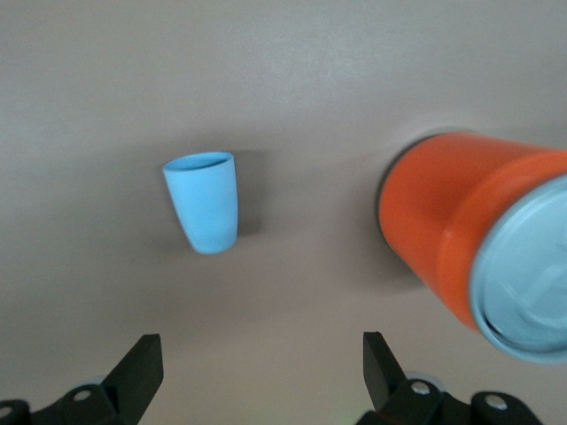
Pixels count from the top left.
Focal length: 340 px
### the fingertips are the origin. camera axes are x right, y down, z forward. where is the cup, in meters?
-0.077, -0.072, 0.204

### Give the vector from the gripper fingertips to the grey lid in meters, in the camera frame with x right, y down, z forward.
0.199, -0.013, 0.094

